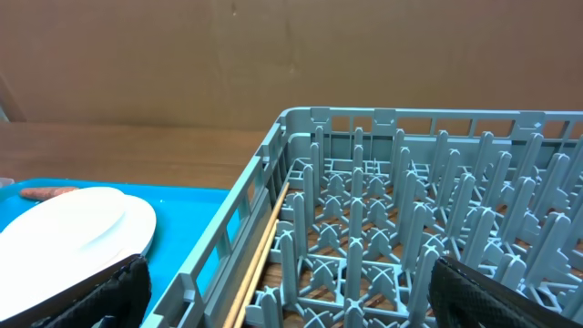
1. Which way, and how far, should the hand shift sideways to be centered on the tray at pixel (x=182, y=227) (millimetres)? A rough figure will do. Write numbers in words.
One hundred thirty-eight millimetres left.
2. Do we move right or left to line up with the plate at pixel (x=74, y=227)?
Left.
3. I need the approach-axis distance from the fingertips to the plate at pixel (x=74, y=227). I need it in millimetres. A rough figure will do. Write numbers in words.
One hundred eighty-four millimetres.
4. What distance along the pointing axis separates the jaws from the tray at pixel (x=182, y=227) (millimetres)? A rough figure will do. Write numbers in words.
Two hundred thirty-eight millimetres.
